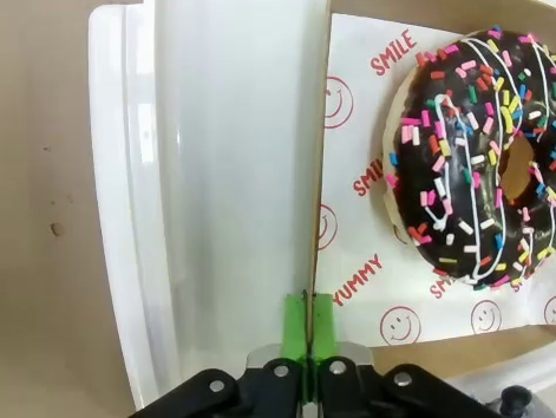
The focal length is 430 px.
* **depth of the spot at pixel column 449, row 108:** 12.5 cm
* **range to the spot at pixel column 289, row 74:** 15.3 cm
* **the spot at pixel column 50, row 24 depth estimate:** 12.1 cm
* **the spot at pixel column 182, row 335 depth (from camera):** 15.8 cm
